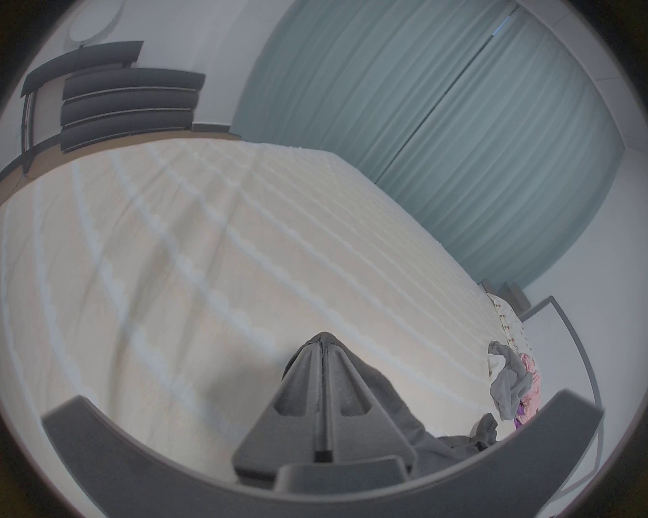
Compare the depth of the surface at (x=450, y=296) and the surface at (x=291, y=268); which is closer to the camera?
surface at (x=291, y=268)
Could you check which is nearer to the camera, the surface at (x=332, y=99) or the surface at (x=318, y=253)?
surface at (x=318, y=253)
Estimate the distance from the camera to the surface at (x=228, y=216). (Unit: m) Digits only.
0.223
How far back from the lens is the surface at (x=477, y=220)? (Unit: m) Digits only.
1.058
